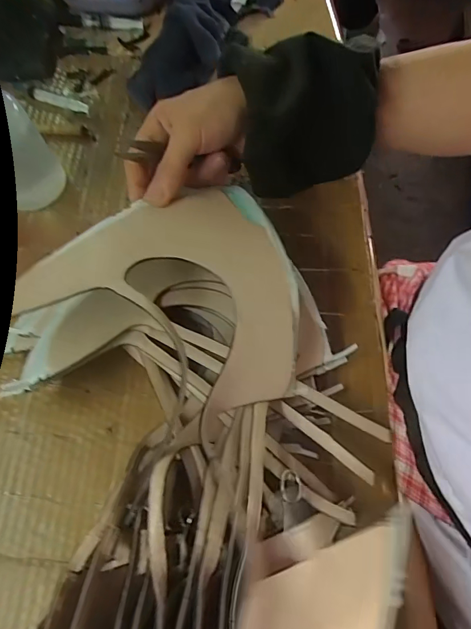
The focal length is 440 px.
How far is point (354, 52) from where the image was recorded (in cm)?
29.0

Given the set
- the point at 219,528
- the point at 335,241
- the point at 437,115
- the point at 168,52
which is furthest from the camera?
the point at 168,52

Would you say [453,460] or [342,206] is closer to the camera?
[453,460]

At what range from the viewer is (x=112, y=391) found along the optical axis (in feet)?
1.15

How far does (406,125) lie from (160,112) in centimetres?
18.6

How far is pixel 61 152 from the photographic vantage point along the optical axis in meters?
0.44

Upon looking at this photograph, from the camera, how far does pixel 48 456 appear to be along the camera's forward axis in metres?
0.33

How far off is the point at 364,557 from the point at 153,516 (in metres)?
0.11

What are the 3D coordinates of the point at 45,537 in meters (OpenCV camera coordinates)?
(-0.134, 0.158, 0.308)

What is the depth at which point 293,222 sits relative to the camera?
406 mm

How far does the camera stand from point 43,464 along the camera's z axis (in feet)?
1.08

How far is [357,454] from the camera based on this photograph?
32.2 cm

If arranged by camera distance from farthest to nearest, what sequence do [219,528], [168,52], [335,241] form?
[168,52] → [335,241] → [219,528]

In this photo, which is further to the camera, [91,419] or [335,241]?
[335,241]

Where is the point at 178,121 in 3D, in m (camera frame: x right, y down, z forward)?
(-0.041, -0.140, 0.317)

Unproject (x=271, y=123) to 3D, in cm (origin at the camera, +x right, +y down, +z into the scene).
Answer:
(2.6, -13.4, 30.7)

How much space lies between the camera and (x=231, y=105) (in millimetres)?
301

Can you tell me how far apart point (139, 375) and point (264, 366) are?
0.367 feet

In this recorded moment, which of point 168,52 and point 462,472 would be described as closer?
point 462,472

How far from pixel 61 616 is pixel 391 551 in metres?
0.18

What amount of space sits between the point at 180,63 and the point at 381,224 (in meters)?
0.94

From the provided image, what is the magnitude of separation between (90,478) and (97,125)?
352mm

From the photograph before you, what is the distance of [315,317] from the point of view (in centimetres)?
34.1
